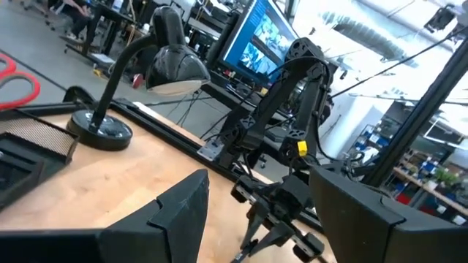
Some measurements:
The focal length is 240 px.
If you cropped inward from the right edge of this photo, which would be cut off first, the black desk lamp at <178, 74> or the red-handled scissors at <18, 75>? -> the black desk lamp
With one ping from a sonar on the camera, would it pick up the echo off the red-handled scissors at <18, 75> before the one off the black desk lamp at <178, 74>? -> yes
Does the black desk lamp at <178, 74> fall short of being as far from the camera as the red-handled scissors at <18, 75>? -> no
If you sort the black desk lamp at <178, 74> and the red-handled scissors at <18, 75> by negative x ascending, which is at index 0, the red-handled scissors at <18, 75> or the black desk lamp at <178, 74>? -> the black desk lamp
